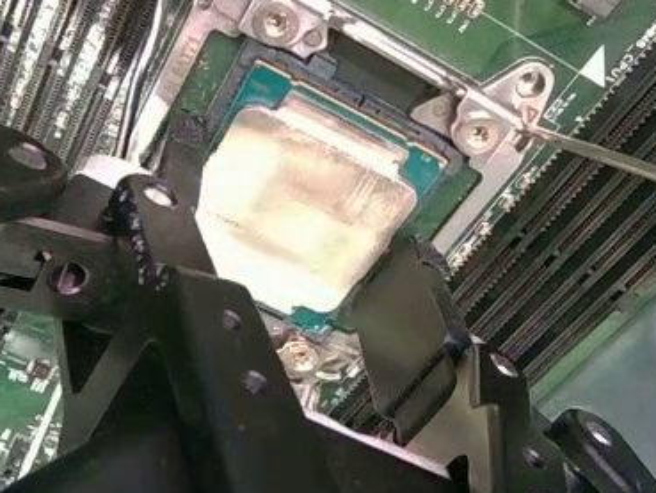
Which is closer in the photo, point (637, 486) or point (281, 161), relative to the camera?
point (637, 486)

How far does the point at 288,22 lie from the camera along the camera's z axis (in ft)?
0.423

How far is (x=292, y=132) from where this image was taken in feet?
0.459

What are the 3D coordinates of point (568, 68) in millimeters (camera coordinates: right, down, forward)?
(47, -35, 145)

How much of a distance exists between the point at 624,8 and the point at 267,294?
3.58 inches

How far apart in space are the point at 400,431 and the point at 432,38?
0.074 m

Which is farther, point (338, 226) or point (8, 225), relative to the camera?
point (338, 226)

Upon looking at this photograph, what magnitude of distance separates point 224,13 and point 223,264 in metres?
0.053

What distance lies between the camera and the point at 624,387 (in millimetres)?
178

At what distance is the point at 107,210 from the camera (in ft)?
0.364

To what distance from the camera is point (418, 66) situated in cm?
13.5

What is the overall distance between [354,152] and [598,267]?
2.70 inches

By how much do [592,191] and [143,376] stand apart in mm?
112

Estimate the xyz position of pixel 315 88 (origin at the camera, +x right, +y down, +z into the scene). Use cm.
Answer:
(-0.3, -3.1, 14.0)

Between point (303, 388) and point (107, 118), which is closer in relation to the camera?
point (107, 118)

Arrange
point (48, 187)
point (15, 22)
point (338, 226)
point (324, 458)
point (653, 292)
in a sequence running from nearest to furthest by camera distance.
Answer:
1. point (324, 458)
2. point (48, 187)
3. point (15, 22)
4. point (338, 226)
5. point (653, 292)

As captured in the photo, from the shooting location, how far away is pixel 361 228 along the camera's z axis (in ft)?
0.499

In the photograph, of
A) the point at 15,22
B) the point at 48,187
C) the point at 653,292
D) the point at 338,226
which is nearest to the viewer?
the point at 48,187

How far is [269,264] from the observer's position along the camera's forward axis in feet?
0.507

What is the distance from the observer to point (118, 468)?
66 millimetres

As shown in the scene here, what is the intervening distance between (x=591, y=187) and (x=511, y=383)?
6.3 centimetres

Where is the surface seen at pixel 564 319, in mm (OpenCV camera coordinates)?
(57, 18, 180)

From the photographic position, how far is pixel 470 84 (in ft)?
0.468
